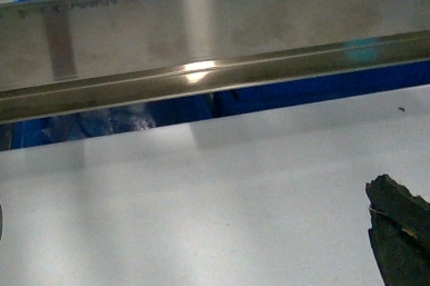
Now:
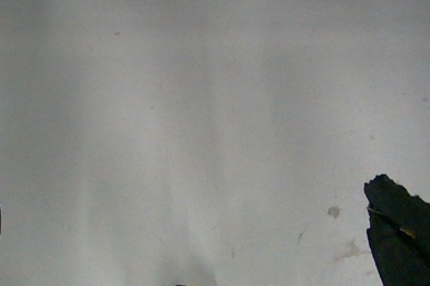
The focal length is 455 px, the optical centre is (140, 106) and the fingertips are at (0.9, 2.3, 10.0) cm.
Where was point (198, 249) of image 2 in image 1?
out of view
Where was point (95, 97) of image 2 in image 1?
[18, 254]
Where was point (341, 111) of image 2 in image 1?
[176, 240]
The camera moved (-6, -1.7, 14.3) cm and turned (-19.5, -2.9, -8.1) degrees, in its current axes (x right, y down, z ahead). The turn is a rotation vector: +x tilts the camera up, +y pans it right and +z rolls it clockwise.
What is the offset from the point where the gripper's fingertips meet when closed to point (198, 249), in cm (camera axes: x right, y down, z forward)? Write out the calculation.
Match in image 1: out of view, so can't triangulate
Depth by eye ~ 19.8 cm
Right of the camera = (x - centre x) * depth / focal length = (198 - 140) * 19.8 / 455 = 2.5 cm
Down from the camera = (y - centre y) * depth / focal length = (249 - 106) * 19.8 / 455 = 6.2 cm
Offset = (right, down, depth) - fingertips = (2.5, 6.2, 19.8) - (0.9, 2.3, 10.0) = (1.6, 3.9, 9.8) cm
Between the fingers? no
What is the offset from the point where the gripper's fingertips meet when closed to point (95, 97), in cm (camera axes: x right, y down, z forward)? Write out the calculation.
Match in image 1: (18, 254)
Lens distortion: small
Without the rotation = (18, 254) rotated by (19.5, 2.9, 8.1) degrees = (39, 78)
Parallax in x = 39 - 95 = -56 px
Pixels from centre = 39 - 140 = -101 px
Depth = (focal length * move right - pixels from centre * move ahead) / parallax = (455 * (-6) - (-101) * 14.3) / (-56) = (-2730 - (-1444.3)) / (-56) = -1285.7 / (-56) = 23.0 cm
Right of the camera = (x - centre x) * depth / focal length = (95 - 140) * 23.0 / 455 = -2.3 cm
Down from the camera = (y - centre y) * depth / focal length = (97 - 106) * 23.0 / 455 = -0.5 cm
Offset = (right, down, depth) - fingertips = (-2.3, -0.5, 23.0) - (0.9, 2.3, 10.0) = (-3.2, -2.8, 13.0) cm
Between the fingers? no
